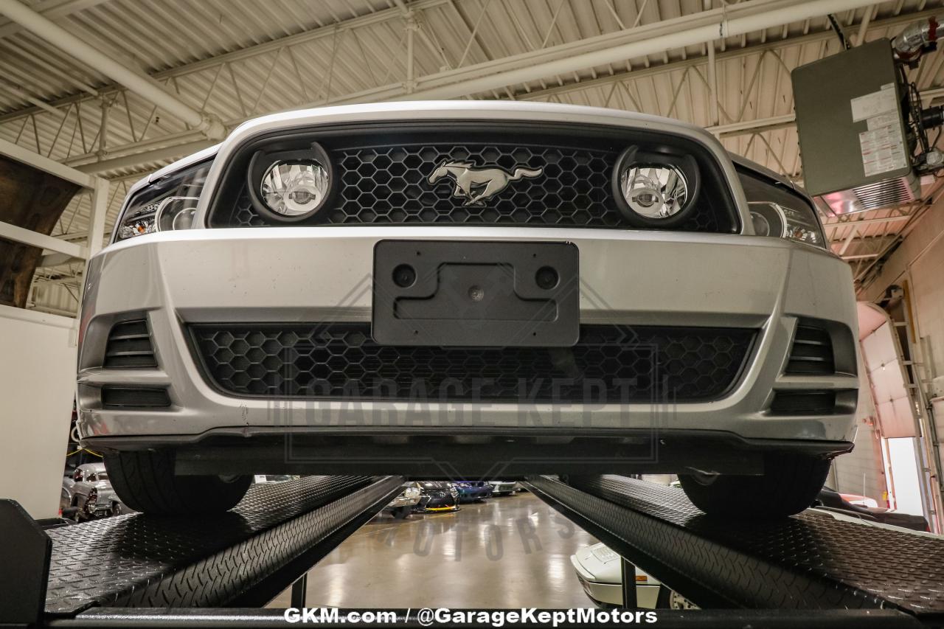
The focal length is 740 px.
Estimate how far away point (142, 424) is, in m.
1.619
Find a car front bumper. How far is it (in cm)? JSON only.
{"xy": [344, 295], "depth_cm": 157.8}
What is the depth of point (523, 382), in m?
1.614
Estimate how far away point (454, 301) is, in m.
1.600
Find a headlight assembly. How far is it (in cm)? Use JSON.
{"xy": [164, 204], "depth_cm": 182.5}
